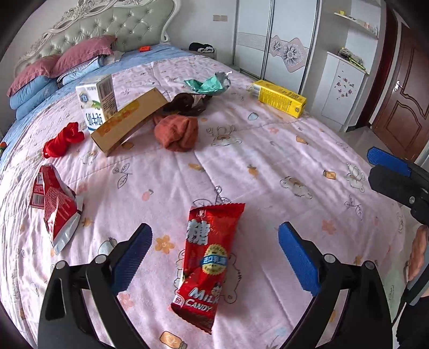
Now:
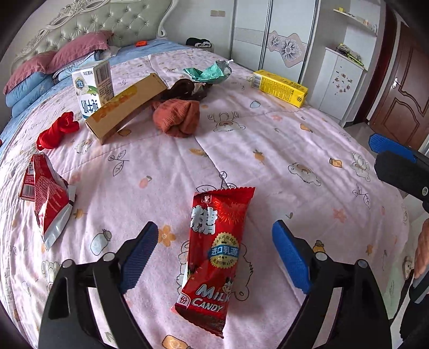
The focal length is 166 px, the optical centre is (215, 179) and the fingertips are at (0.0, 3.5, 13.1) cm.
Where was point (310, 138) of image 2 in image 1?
[306, 150]
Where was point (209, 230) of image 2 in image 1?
[202, 241]
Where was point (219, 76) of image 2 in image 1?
[218, 88]
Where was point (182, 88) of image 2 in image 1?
[182, 102]
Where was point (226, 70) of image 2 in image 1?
[225, 82]
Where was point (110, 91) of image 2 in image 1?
[113, 105]
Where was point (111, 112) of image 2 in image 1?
[114, 127]
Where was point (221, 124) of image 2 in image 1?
[219, 138]
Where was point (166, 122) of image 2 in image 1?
[166, 138]
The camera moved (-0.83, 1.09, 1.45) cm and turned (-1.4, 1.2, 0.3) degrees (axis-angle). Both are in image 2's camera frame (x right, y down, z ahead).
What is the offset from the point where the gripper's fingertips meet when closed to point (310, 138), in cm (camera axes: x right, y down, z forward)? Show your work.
In image 1: (306, 150)
Lens distortion: too large to triangulate
Depth by eye ≈ 21.1 cm
Right of the camera ≈ 14.2 cm
Down from the camera ≈ -6.2 cm
From the fingertips = (right, down, depth) - fingertips = (14.2, -6.2, 21.1) - (0.0, 3.5, 13.1) = (14.2, -9.7, 8.0) cm
Between the fingers? no
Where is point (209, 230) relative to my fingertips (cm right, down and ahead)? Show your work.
In image 1: (202, 241)
Lens distortion: small
Without the rotation = (202, 241) rotated by (1.4, -1.2, -0.3) degrees = (199, 237)
Disparity in x = 199 - 209 = -10 px
Pixels from centre = 199 - 215 = -16 px
Depth = (focal length × move right - pixels from centre × move ahead) / disparity = (166 × (-0.83) - (-16) × 1.45) / (-10) = (-137.78 - (-23.2)) / (-10) = -114.58 / (-10) = 11.5 cm
Right of the camera ≈ -0.4 cm
Down from the camera ≈ 3.7 cm
From the fingertips = (right, down, depth) - fingertips = (-0.4, 3.7, 11.5) - (0.0, 3.5, 13.1) = (-0.4, 0.2, -1.6) cm
Between the fingers? yes
